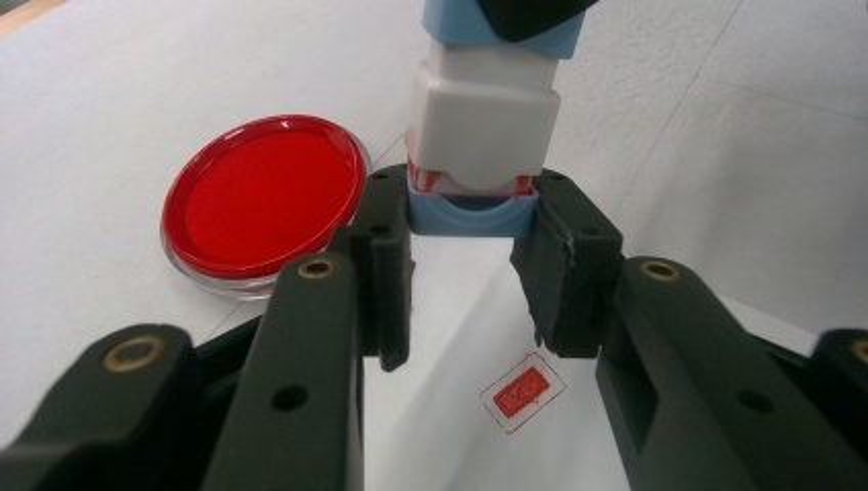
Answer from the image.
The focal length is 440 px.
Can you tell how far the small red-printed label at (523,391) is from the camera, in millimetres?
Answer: Looks like 124mm.
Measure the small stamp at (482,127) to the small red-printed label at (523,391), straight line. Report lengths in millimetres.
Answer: Estimated: 75mm.
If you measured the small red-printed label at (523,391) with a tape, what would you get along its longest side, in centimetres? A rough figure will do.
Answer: Best guess, 2cm.
